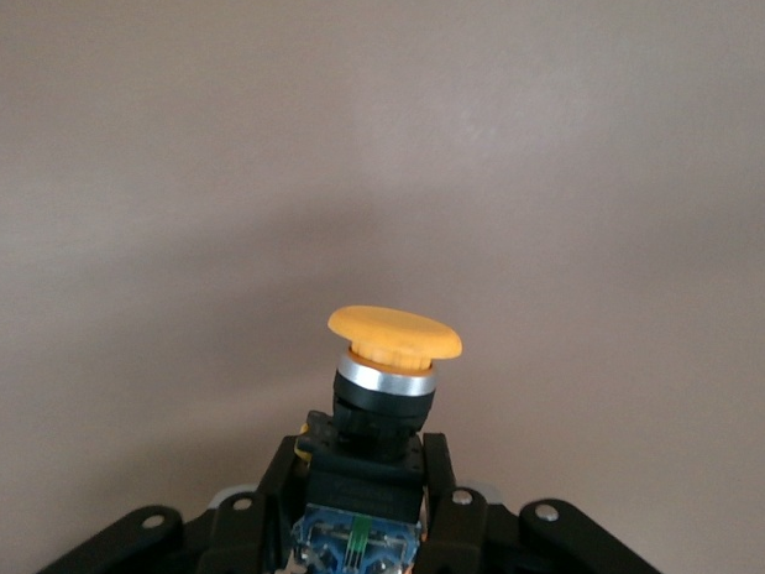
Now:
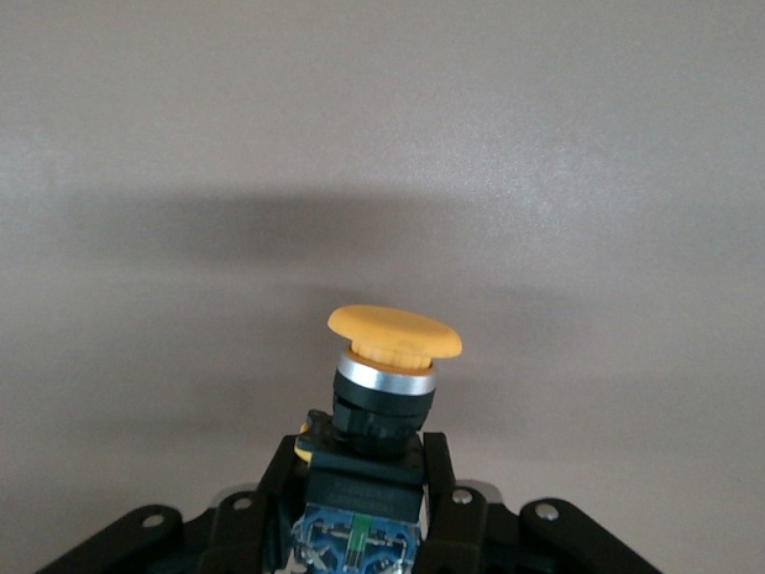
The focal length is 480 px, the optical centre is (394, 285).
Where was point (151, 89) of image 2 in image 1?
[401, 56]
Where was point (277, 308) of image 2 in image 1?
[491, 158]
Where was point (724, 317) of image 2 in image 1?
[738, 93]
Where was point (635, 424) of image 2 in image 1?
[701, 169]
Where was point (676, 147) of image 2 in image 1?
[690, 5]
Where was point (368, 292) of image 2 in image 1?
[538, 135]
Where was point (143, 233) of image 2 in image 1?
[411, 136]
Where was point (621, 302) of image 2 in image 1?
[677, 101]
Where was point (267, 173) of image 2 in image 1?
[472, 84]
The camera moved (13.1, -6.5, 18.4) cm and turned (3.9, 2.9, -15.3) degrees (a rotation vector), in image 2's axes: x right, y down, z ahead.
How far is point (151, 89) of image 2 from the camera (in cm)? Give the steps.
Same point in image 1: (401, 56)
Lens distortion: small
Without the rotation = (401, 56) rotated by (-3.9, -2.9, 15.3) degrees = (431, 101)
Parallax in x = 431 − 151 = 280 px
Pixels from centre = 431 − 394 = 37 px
Depth = (focal length × move right − pixels from centre × move ahead) / parallax = (480 × 13.1 − 37 × 18.4) / 280 = (6288 − 680.8) / 280 = 5607.2 / 280 = 20.0 cm
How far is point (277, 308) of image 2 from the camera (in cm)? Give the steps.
Same point in image 1: (491, 158)
Lens distortion: small
Without the rotation = (491, 158) rotated by (-3.9, -2.9, 15.3) degrees = (490, 219)
Parallax in x = 490 − 277 = 213 px
Pixels from centre = 490 − 394 = 96 px
Depth = (focal length × move right − pixels from centre × move ahead) / parallax = (480 × 13.1 − 96 × 18.4) / 213 = (6288 − 1766.4) / 213 = 4521.6 / 213 = 21.2 cm
